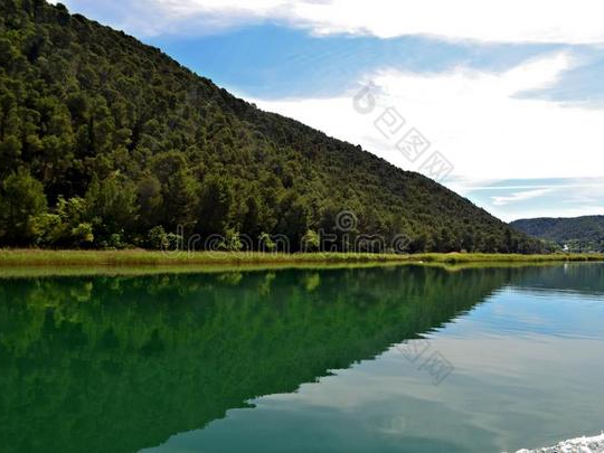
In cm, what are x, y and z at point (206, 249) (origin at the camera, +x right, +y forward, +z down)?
(-1308, 7497, 322)

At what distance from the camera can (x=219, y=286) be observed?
129 feet

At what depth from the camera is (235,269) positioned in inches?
2477

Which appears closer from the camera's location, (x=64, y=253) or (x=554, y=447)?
(x=554, y=447)

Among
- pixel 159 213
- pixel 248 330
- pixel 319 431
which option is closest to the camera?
pixel 319 431

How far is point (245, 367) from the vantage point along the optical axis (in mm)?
15185

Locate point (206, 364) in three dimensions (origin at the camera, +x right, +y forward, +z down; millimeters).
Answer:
(-2675, 15327, 3848)

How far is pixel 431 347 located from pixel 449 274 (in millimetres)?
52126

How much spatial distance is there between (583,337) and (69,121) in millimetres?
73510

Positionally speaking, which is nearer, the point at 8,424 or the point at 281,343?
the point at 8,424

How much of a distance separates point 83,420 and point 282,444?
3890mm

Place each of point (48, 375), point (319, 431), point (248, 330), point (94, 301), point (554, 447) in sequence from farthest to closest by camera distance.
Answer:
point (94, 301) → point (248, 330) → point (48, 375) → point (319, 431) → point (554, 447)

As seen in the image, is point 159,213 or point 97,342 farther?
point 159,213

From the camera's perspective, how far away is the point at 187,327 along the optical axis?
70.4 ft

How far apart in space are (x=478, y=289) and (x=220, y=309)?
2651 centimetres

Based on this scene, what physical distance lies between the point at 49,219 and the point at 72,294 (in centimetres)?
2974

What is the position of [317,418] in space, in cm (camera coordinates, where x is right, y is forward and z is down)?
(30, 1095, 383)

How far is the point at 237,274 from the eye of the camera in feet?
176

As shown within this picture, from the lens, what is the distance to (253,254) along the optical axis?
250ft

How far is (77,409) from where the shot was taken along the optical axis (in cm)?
1088

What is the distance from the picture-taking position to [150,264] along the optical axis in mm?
57496

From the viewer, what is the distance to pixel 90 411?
35.6ft

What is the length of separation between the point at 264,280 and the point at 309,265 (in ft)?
101
